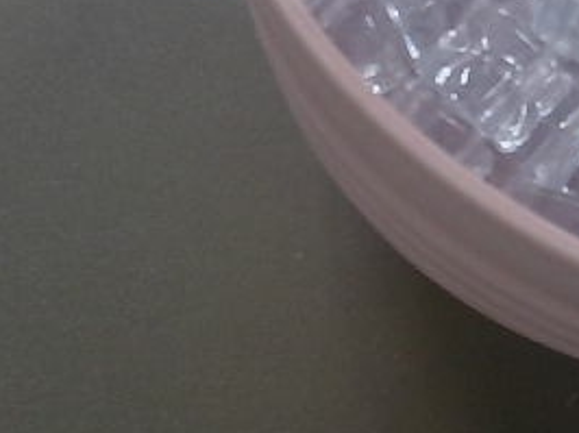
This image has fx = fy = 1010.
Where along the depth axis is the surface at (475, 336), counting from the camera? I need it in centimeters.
22.9
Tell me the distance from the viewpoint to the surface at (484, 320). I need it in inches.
9.1
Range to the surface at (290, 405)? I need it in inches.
8.6
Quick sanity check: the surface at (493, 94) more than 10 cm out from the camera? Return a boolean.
True
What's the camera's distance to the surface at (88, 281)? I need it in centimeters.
22.8
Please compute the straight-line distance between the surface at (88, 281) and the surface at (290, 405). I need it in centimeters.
5.3
